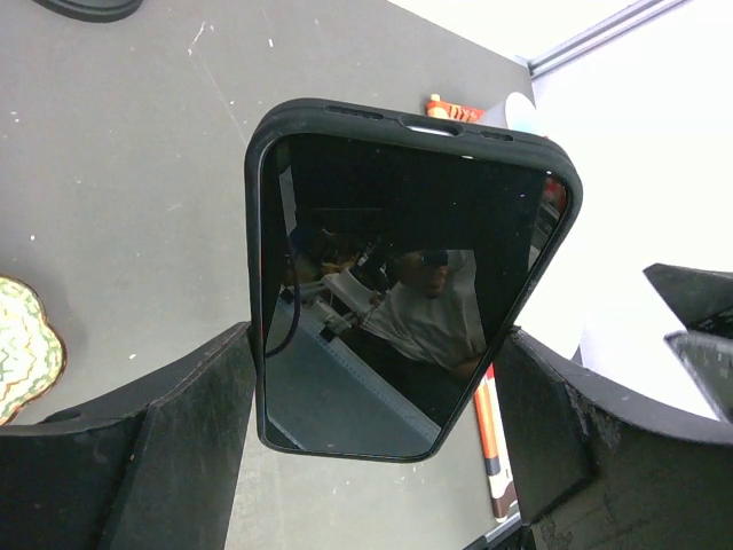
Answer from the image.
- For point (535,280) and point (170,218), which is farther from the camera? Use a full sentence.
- Checking point (535,280) against point (170,218), the farther from the camera turns out to be point (170,218).
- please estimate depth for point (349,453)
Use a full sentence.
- The z-distance from the camera to point (349,453) is 18.2 centimeters.
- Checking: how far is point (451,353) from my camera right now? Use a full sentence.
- The depth of point (451,353) is 13.7 centimeters.
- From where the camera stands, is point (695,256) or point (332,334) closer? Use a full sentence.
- Of point (695,256) and point (332,334), the camera is closer to point (332,334).
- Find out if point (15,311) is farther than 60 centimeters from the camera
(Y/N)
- N
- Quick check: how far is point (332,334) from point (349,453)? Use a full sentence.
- The segment joining point (332,334) and point (349,453) has a length of 7.4 centimeters.
